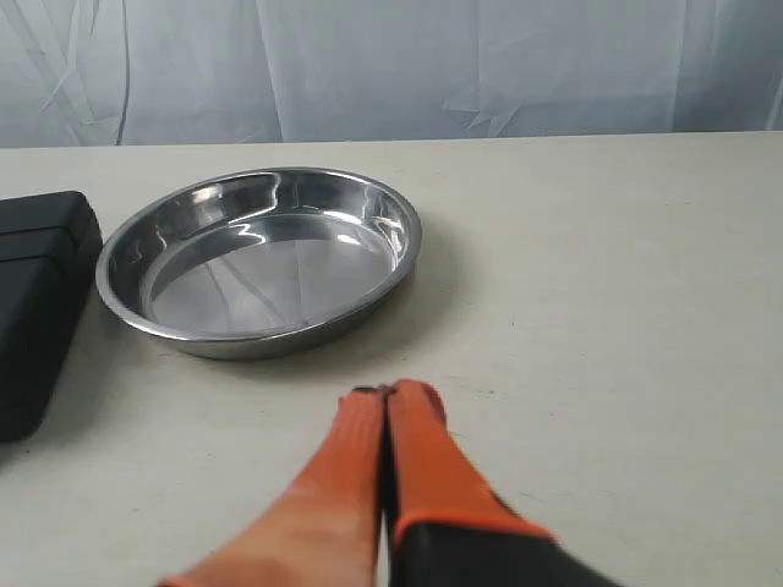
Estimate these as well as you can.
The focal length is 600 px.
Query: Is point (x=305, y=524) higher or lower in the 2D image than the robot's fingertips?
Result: lower
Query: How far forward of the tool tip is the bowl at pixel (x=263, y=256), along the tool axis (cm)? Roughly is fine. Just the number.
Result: 37
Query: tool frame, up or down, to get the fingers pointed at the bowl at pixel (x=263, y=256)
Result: down
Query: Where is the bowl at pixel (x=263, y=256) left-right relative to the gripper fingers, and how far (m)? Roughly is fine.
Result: left 0.10
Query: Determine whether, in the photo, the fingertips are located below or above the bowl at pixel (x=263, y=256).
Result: below
